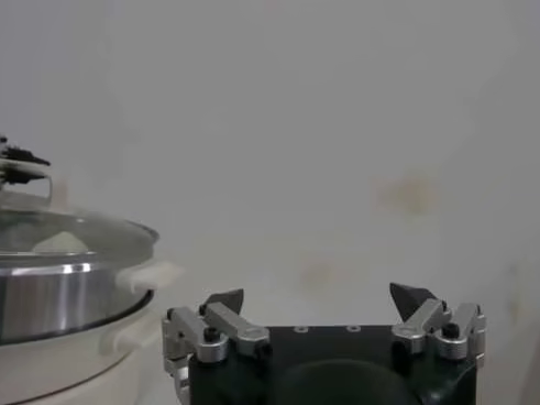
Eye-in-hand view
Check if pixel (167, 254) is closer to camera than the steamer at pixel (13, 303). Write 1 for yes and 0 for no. 0
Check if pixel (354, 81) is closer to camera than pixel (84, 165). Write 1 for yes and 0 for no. 1
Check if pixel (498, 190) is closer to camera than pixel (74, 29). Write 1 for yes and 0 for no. 1
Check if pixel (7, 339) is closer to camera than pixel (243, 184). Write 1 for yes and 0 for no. 1
